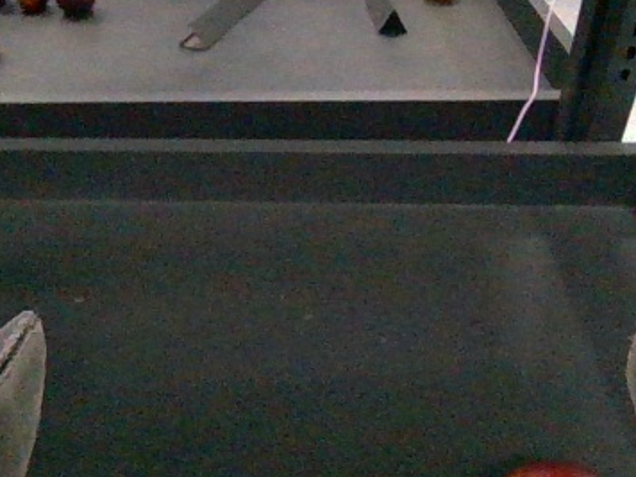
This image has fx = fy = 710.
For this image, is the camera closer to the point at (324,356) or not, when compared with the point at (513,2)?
yes

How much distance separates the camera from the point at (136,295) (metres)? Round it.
Roughly 0.69 m.

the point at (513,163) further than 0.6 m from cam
yes

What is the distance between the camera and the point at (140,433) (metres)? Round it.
Roughly 0.56 m.

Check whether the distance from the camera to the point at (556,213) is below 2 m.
yes

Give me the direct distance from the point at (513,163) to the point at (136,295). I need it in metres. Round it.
Roughly 0.42 m.

